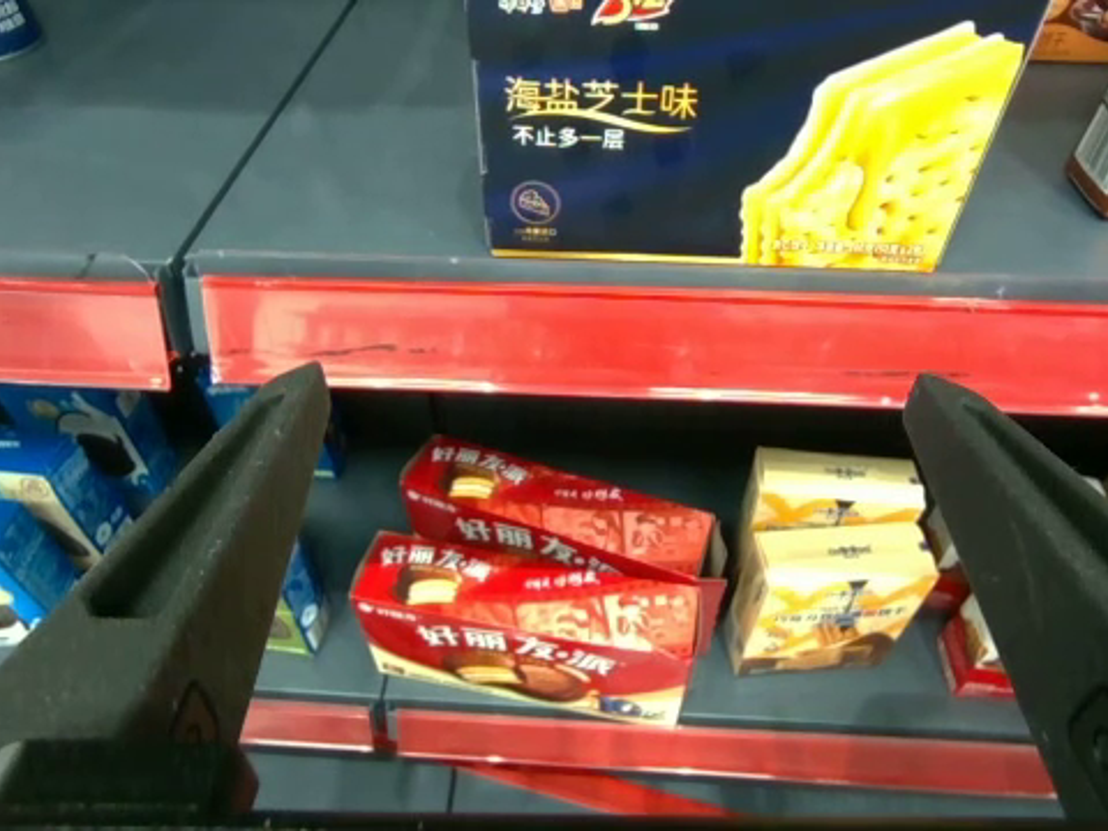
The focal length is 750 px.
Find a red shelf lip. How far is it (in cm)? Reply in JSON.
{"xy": [610, 342], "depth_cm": 27.7}
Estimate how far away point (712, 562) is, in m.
0.559
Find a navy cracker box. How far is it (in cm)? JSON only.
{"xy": [760, 135], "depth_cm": 23.5}
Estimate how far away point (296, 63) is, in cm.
40.1
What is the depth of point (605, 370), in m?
0.282
